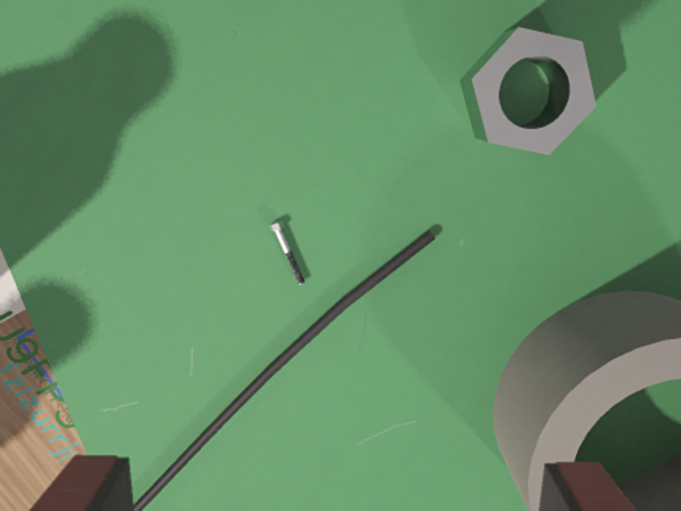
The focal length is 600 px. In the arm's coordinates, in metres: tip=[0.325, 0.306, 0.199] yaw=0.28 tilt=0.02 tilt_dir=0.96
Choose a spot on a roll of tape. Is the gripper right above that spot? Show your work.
Roll of tape: pixel (584, 385)
Spot straight below the gripper: (334, 269)
Offset right in the picture: about 0.084 m
Offset up in the picture: about -0.026 m
Picture right, in the arm's axes = (cos(yaw), sin(yaw)) = (cos(0.28), sin(0.28)) = (0.961, 0.276)
Picture up, in the arm's axes = (-sin(yaw), cos(yaw)) = (-0.276, 0.961)
Move = offset right * picture right + offset up * picture up = 0.084 * (0.961, 0.276) + (-0.026) * (-0.276, 0.961) = (0.088, -0.002) m
New position = tip + move = (0.325, 0.306) + (0.088, -0.002) = (0.413, 0.304) m
Length of the move = sqrt(0.088^2 + (-0.002)^2) = 0.088 m
Lined up (within 0.02 m)? 0.088 >= 0.02, so no
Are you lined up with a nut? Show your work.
Nut: pixel (561, 84)
Spot straight below the gripper: (334, 269)
Offset right in the picture: about 0.079 m
Offset up in the picture: about 0.073 m
Picture right, in the arm's axes = (cos(yaw), sin(yaw)) = (cos(0.28), sin(0.28)) = (0.961, 0.276)
Picture up, in the arm's axes = (-sin(yaw), cos(yaw)) = (-0.276, 0.961)
Move = offset right * picture right + offset up * picture up = 0.079 * (0.961, 0.276) + 0.073 * (-0.276, 0.961) = (0.056, 0.092) m
New position = tip + move = (0.325, 0.306) + (0.056, 0.092) = (0.381, 0.398) m
Length of the move = sqrt(0.056^2 + 0.092^2) = 0.108 m
Lined up (within 0.02 m)? 0.108 >= 0.02, so no
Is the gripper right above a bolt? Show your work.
Bolt: pixel (287, 250)
Spot straight below the gripper: (334, 269)
Offset right in the picture: about -0.018 m
Offset up in the picture: about 0.008 m
Picture right, in the arm's axes = (cos(yaw), sin(yaw)) = (cos(0.28), sin(0.28)) = (0.961, 0.276)
Picture up, in the arm's axes = (-sin(yaw), cos(yaw)) = (-0.276, 0.961)
Move = offset right * picture right + offset up * picture up = -0.018 * (0.961, 0.276) + 0.008 * (-0.276, 0.961) = (-0.020, 0.003) m
New position = tip + move = (0.325, 0.306) + (-0.020, 0.003) = (0.305, 0.309) m
Length of the move = sqrt((-0.020)^2 + 0.003^2) = 0.02022 m
Lined up (within 0.02 m)? 0.02022 >= 0.02, so no
